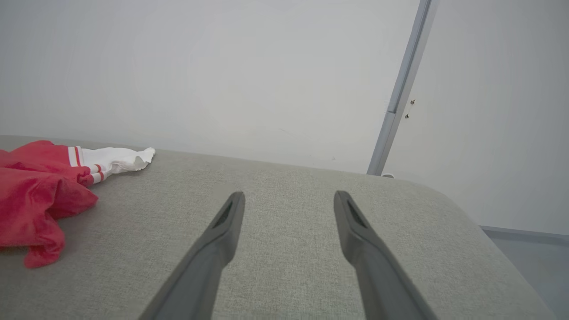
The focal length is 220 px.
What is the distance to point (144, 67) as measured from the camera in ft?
1.702

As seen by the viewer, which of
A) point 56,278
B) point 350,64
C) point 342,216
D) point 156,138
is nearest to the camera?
point 342,216

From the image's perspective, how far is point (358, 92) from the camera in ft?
1.716

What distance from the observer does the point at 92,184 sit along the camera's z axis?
1.015 ft

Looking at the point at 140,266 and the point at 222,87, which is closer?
the point at 140,266

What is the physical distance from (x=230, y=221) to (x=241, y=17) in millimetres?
504

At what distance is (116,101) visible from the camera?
1.844ft

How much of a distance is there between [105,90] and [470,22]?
0.894 metres

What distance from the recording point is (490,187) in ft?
2.132

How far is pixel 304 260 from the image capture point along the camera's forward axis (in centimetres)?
23.3

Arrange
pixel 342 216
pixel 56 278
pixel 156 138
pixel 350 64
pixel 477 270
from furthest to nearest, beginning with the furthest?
pixel 156 138
pixel 350 64
pixel 477 270
pixel 56 278
pixel 342 216

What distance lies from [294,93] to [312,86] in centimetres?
4.5

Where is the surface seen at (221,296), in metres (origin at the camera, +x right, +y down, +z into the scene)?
(-0.056, 0.121, 0.194)

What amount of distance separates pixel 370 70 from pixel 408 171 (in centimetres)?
33.3

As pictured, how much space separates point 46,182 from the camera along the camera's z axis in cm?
19.4

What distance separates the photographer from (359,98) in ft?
1.738

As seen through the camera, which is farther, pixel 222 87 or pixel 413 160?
pixel 413 160

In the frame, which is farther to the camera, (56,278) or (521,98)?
(521,98)

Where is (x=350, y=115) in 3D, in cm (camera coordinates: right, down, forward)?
(16.9, -11.3, 55.2)

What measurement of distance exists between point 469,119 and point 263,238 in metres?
0.638

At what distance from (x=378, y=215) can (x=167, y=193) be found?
0.996ft

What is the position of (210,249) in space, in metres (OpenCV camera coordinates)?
(-0.026, 0.032, 0.078)

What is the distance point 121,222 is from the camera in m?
0.250
